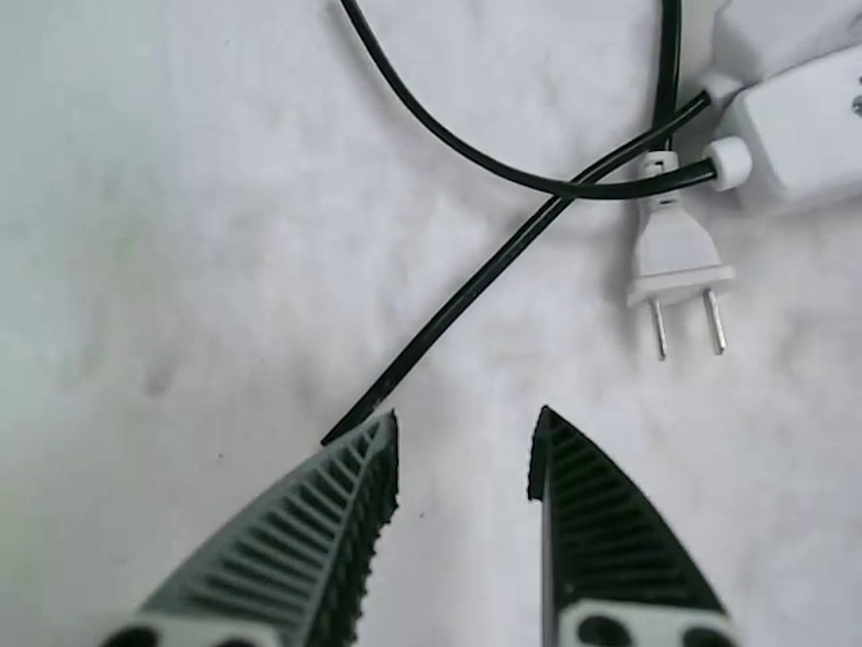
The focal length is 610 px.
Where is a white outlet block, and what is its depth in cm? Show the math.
Location: (808, 121)
Edge pixels: (781, 73), (824, 202)
Size in the image = √((824 − 781)² + (202 − 73)²) = 136 px
Actual size ≈ 2.6 cm
Distance = focal length × actual size ÷ size in the image = 610 × 2.6 ÷ 136 = 11.7 cm
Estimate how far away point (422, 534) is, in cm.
14.1
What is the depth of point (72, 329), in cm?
15.6
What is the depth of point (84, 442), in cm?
15.3
